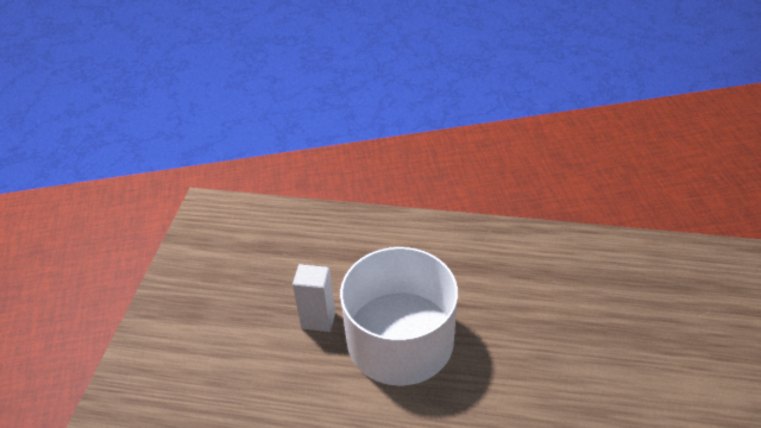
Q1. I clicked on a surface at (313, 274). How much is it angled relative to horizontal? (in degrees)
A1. 0

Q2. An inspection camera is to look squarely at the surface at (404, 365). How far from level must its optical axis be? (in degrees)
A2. 0

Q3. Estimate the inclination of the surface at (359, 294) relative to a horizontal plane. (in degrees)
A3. 90

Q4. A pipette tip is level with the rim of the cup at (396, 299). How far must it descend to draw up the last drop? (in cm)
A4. 5

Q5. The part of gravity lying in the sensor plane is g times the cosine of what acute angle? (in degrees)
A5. 45

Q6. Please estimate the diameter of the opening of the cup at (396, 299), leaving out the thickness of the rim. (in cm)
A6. 7

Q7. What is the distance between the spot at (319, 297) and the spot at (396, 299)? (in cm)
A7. 7

